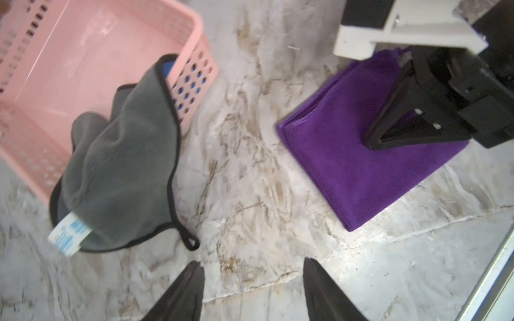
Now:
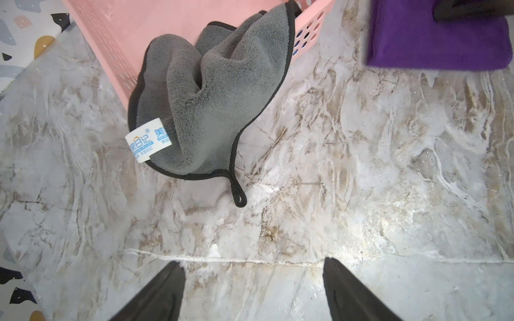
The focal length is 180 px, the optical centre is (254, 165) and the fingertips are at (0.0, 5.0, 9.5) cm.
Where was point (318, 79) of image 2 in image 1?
[231, 104]
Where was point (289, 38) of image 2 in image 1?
[165, 96]
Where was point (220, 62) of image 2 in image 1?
[97, 151]
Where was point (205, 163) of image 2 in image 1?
[144, 225]
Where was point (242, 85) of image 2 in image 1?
[124, 164]
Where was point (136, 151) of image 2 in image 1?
[62, 248]
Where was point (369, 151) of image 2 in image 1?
[296, 157]
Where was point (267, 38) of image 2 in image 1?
[143, 106]
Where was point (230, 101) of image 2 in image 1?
[119, 182]
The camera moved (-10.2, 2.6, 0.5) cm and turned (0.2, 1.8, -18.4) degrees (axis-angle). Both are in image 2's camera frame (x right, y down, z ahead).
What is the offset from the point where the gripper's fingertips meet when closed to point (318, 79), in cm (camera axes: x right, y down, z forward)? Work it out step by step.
Same point in image 1: (231, 104)
Lens distortion: small
With the camera's turn undone = (231, 104) rotated by (-0.2, -1.8, 18.4) degrees = (246, 99)
Disparity in x = 246 - 318 = -72 px
Pixels from centre = 246 - 254 = -8 px
Depth = (focal length * move right - pixels from centre * move ahead) / disparity = (180 * (-10.2) - (-8) * 0.5) / (-72) = (-1836 - (-4)) / (-72) = -1832 / (-72) = 25.4 cm
Right of the camera: about 9.0 cm
Down from the camera: about -11.4 cm
Offset = (right, down, depth) - fingertips = (9.0, -11.4, 25.4) - (0.0, 5.0, 9.5) = (9.0, -16.4, 15.9) cm
Would the fingertips close on that exact spot? no
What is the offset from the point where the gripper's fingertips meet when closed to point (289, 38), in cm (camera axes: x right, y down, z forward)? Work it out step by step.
Same point in image 1: (165, 96)
Lens distortion: small
With the camera's turn undone = (165, 96) rotated by (-0.2, -1.8, 18.4) degrees = (185, 70)
Disparity in x = 185 - 289 = -104 px
Pixels from centre = 185 - 254 = -69 px
Depth = (focal length * move right - pixels from centre * move ahead) / disparity = (180 * (-10.2) - (-69) * 0.5) / (-104) = (-1836 - (-34.5)) / (-104) = -1801.5 / (-104) = 17.3 cm
Right of the camera: about 3.4 cm
Down from the camera: about -11.5 cm
Offset = (right, down, depth) - fingertips = (3.4, -11.5, 17.3) - (0.0, 5.0, 9.5) = (3.4, -16.5, 7.8) cm
Would the fingertips close on that exact spot? no
